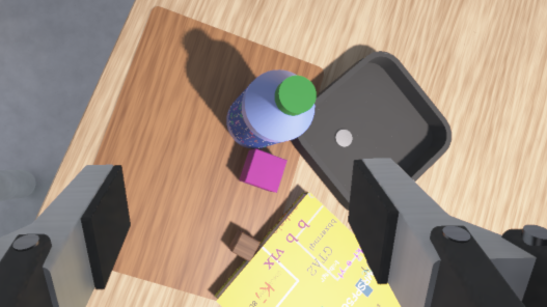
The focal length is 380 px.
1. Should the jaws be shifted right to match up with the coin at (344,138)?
yes
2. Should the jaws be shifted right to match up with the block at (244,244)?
yes
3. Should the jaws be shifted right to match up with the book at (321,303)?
yes
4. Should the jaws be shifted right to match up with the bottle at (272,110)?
yes
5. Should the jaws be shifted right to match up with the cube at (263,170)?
yes
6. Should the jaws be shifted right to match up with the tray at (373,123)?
yes
